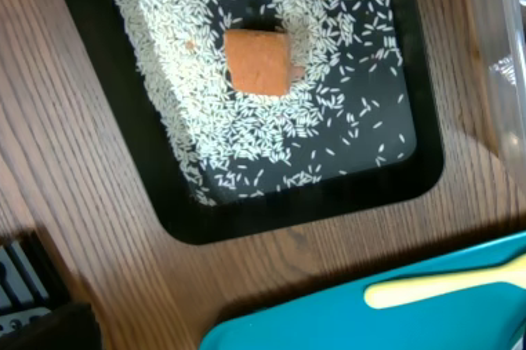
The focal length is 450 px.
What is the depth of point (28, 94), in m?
0.309
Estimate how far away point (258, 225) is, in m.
0.305
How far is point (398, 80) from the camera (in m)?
0.291
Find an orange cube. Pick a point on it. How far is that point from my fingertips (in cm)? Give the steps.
Where the fingertips would meet: at (307, 326), depth ~ 9.5 cm
Orange cube: at (257, 48), depth ~ 26.4 cm
Forward = object depth - fingertip depth = 26.4 - 9.5 = 16.9 cm
Right of the fingertips ~ -3.1 cm
Down from the fingertips ~ -10.4 cm
Total distance = sqrt(forward**2 + right**2 + down**2) = sqrt(16.9**2 + (-3.1)**2 + (-10.4)**2) = 20.1 cm
